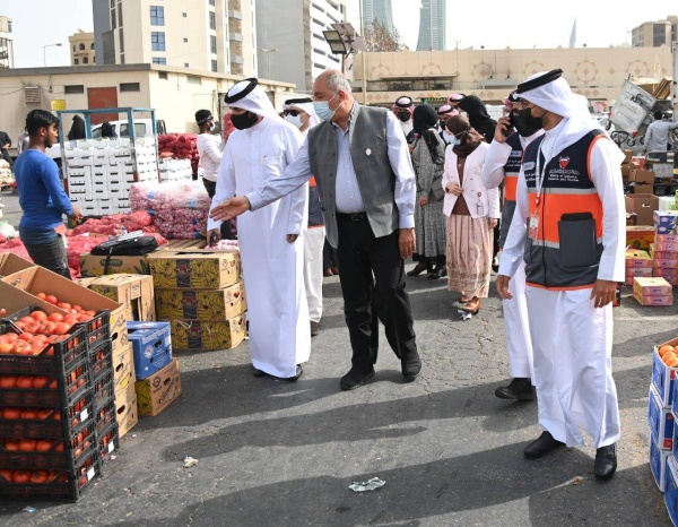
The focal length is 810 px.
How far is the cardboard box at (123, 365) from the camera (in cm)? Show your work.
Edges: (131, 342), (115, 394)
Physical size ≈ 33.6 cm
Size in the image = √((131 − 115)² + (394 − 342)²) = 54 px
Depth = focal length × physical size / size in the image = 810 × 33.6 / 54 = 504.0 cm
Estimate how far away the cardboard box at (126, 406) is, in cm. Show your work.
Edges: (133, 382), (120, 437)
Physical size ≈ 35.7 cm
Size in the image = √((133 − 120)² + (437 − 382)²) = 57 px
Depth = focal length × physical size / size in the image = 810 × 35.7 / 57 = 507.3 cm
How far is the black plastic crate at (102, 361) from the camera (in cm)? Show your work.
Edges: (109, 341), (93, 380)
Physical size ≈ 23.4 cm
Size in the image = √((109 − 93)² + (380 − 341)²) = 42 px
Depth = focal length × physical size / size in the image = 810 × 23.4 / 42 = 451.3 cm
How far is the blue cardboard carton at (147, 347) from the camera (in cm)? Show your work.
Edges: (142, 321), (142, 380)
Physical size ≈ 39.4 cm
Size in the image = 380 − 321 = 59 px
Depth = focal length × physical size / size in the image = 810 × 39.4 / 59 = 540.9 cm
